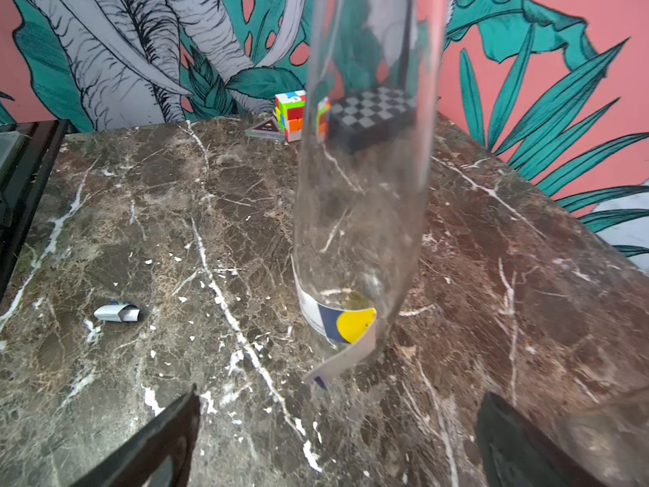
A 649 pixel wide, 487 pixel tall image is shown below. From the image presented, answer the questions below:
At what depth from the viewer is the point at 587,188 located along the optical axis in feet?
1.31

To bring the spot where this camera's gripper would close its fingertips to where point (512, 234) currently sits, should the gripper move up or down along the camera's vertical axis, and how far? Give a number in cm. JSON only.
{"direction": "up", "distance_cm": 6.4}

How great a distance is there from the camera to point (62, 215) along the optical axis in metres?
0.36

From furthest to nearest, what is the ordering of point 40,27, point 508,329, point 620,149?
point 40,27, point 620,149, point 508,329

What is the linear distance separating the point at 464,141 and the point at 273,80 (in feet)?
1.32

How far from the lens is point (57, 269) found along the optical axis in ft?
1.02

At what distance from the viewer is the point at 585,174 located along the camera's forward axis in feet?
1.31

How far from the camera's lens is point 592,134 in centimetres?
38.1

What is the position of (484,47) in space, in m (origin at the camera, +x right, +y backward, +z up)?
(0.301, -0.503, 0.340)

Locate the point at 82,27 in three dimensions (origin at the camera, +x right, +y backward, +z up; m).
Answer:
(-0.369, -0.444, 0.309)

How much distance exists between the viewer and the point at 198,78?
0.54 meters

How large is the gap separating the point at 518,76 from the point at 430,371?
49.2cm

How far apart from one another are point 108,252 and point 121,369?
0.14 metres

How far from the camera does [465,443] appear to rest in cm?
21.2

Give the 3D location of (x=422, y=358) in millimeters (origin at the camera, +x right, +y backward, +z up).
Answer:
(95, -254, -103)

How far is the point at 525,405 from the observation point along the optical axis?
0.23 metres

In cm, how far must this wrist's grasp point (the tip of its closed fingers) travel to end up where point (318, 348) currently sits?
16.9

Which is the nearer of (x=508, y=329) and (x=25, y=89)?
(x=508, y=329)

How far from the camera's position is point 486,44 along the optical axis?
498mm

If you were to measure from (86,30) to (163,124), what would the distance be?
5.80 inches

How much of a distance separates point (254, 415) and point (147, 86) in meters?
0.56

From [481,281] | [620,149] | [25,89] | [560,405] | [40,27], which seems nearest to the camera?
[560,405]

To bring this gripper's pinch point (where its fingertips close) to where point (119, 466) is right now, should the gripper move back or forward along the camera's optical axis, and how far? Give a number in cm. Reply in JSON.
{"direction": "back", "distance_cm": 3.0}

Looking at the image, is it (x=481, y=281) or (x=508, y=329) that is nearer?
(x=508, y=329)

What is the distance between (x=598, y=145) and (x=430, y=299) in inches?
13.54

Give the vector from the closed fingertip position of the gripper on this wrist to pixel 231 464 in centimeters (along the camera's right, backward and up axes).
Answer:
(-7.4, -11.0, -10.1)

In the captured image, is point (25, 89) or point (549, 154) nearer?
point (549, 154)
